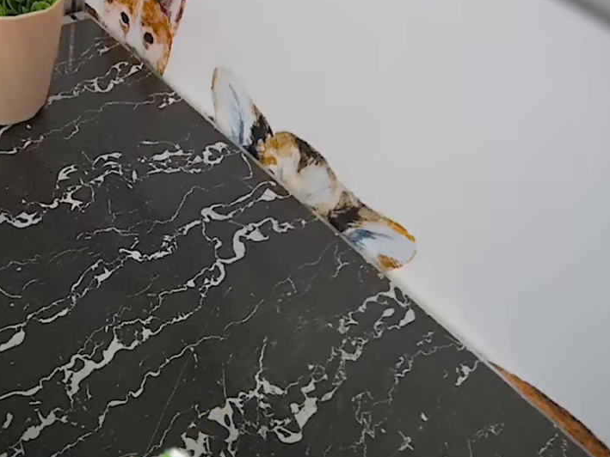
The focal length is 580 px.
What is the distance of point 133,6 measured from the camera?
716 millimetres

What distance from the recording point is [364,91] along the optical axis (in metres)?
0.587

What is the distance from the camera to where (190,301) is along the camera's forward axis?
48.8 cm

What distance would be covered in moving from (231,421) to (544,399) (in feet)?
1.002

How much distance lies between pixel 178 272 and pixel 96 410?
14.9 cm

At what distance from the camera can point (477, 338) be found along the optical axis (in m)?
0.603

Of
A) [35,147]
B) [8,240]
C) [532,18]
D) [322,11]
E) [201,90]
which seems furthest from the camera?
[201,90]

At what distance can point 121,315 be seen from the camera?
449 mm

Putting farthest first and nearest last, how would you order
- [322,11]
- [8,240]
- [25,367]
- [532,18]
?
[322,11], [532,18], [8,240], [25,367]

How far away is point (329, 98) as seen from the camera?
0.610 metres

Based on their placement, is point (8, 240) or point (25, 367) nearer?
point (25, 367)

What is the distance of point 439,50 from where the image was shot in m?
0.539

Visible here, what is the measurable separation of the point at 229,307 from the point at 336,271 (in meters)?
0.125

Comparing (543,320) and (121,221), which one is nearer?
(121,221)

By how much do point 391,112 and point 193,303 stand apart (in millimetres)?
244

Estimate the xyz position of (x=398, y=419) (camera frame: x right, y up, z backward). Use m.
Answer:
(0.070, -0.146, -0.494)

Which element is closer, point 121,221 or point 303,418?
point 303,418

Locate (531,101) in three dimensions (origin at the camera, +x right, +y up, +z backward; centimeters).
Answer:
(15.8, 8.5, -51.5)

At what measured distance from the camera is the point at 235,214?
58.2 cm

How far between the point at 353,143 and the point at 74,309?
31.4 centimetres

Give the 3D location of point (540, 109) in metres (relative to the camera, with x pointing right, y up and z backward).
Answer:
(0.164, 0.079, -0.513)

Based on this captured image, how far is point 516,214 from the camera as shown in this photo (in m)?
0.548

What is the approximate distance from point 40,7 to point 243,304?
12.86 inches
